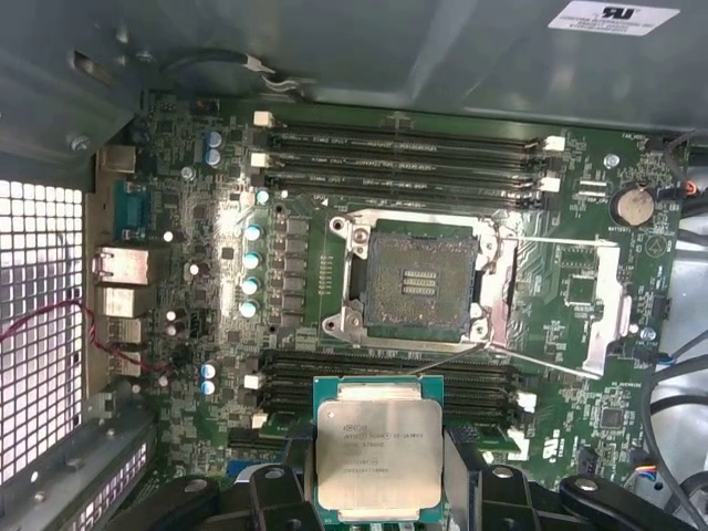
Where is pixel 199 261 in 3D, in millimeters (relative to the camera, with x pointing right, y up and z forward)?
(-85, 5, 241)

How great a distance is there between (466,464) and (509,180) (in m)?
0.16

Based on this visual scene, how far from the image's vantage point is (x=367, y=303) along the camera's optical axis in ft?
0.80

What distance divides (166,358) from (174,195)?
0.09m

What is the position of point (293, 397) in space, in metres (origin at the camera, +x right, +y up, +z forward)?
(-0.034, -0.072, 0.247)

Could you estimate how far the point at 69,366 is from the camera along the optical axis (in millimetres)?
198

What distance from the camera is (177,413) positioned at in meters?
0.25

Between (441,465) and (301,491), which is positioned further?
(441,465)

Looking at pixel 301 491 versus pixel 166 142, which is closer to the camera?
pixel 301 491

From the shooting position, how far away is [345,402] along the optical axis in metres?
0.15

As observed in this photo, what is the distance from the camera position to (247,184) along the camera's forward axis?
9.32 inches

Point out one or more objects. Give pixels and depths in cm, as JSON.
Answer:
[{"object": "cpu", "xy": [376, 456], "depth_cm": 14.9}]

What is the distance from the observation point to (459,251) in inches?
9.45

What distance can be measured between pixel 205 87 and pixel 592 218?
0.720 ft

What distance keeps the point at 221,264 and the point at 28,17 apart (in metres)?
0.14

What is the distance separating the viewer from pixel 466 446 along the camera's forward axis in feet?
0.44

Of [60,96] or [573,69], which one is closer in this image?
[60,96]

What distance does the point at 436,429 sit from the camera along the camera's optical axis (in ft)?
0.49
